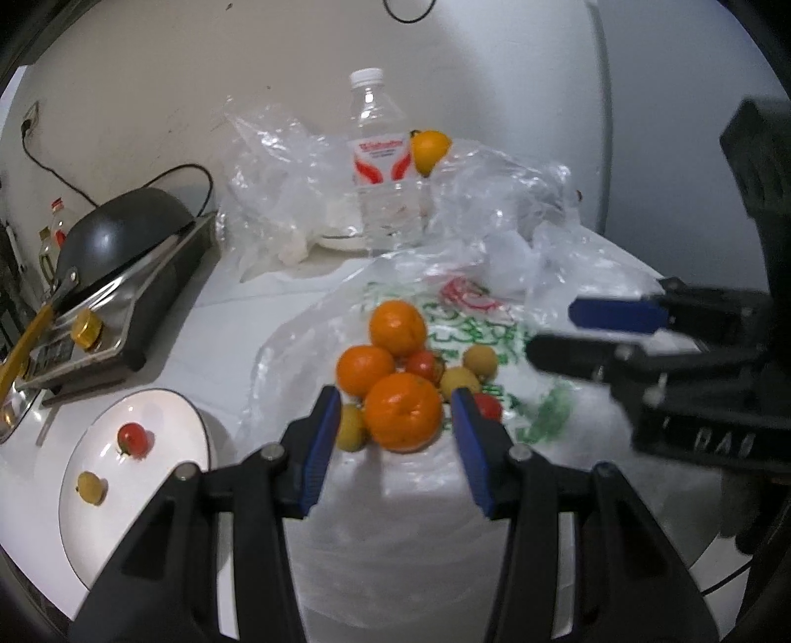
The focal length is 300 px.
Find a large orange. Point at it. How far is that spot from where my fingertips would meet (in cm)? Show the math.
Where the fingertips would meet: at (392, 398), depth ~ 13.1 cm
Large orange: at (402, 411), depth ~ 15.1 cm
Ahead = object depth - fingertip depth = 15.1 - 13.1 = 2.0 cm
Right of the fingertips ~ 0.5 cm
Down from the fingertips ~ 1.2 cm
Distance = sqrt(ahead**2 + right**2 + down**2) = sqrt(2.0**2 + 0.5**2 + 1.2**2) = 2.4 cm
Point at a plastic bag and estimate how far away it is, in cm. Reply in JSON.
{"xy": [396, 543], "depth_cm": 12.2}
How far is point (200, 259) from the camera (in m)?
0.489
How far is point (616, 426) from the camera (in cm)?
14.5
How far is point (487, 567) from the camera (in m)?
0.104
